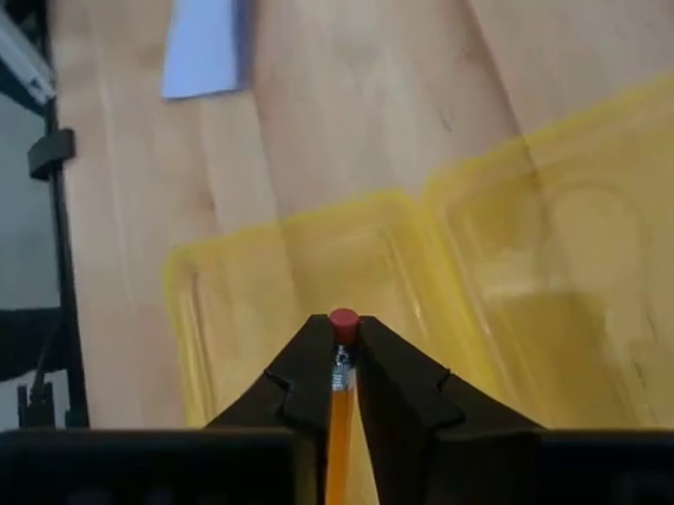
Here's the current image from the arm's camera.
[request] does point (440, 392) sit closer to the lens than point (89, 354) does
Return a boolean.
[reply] true
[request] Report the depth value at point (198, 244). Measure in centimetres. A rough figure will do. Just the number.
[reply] 30
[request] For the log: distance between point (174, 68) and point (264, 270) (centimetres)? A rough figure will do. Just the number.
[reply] 17
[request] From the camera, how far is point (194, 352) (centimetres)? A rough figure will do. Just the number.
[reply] 29
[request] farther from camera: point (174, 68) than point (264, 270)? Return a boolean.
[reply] true
